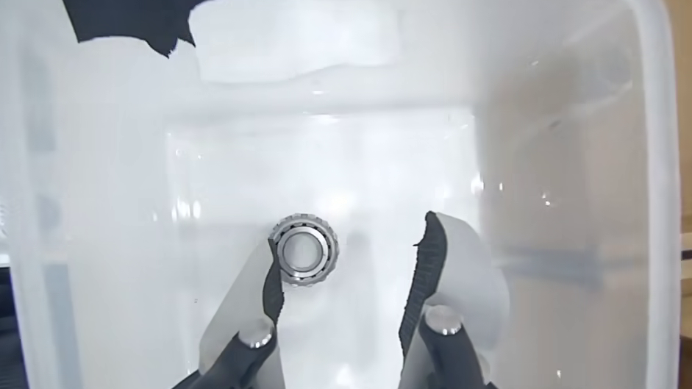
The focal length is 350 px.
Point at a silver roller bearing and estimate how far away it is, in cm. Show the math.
Location: (306, 241)
Opposite edges: (296, 214), (317, 281)
Size in pixels = √((317 − 296)² + (281 − 214)²) = 70 px
Real size ≈ 3.7 cm
Distance = focal length × real size / size in pixels = 350 × 3.7 / 70 = 18.5 cm
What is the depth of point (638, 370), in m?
0.111
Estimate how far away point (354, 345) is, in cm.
19.4
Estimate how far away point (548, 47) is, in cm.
13.0
